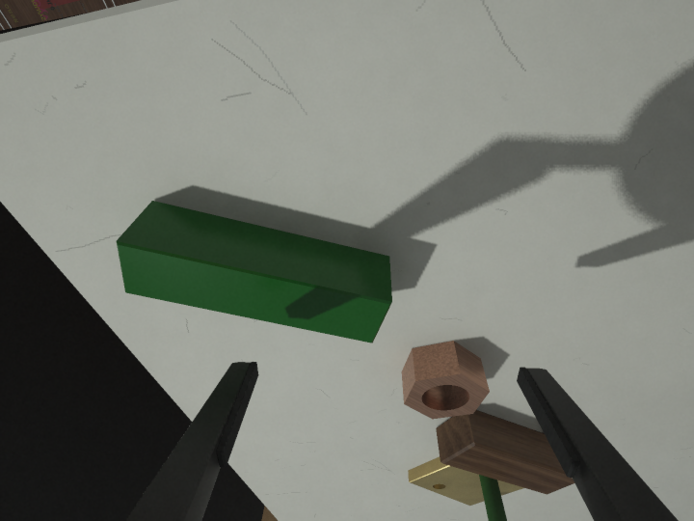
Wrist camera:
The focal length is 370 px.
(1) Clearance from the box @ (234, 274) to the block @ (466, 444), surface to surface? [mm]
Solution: 112 millimetres
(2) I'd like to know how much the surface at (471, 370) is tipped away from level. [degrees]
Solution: 90°
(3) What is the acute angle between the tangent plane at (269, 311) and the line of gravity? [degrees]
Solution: 90°
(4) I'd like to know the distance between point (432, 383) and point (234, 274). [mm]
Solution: 113 millimetres
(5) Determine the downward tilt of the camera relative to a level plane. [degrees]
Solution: 51°
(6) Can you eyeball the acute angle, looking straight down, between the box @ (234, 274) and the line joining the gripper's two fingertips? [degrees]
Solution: 15°
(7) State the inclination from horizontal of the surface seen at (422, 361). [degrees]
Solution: 90°
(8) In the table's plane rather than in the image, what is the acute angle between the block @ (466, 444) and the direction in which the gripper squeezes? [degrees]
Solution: 28°
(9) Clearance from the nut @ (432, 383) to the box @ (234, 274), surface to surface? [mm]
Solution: 45 millimetres
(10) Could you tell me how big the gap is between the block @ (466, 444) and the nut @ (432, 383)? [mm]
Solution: 27 millimetres
